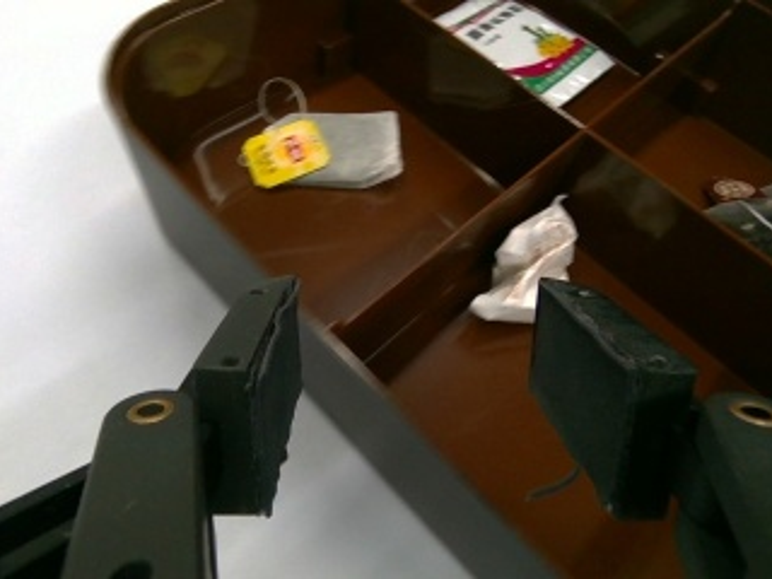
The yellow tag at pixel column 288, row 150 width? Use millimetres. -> 32 millimetres
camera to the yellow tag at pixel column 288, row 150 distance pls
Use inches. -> 8.6 inches
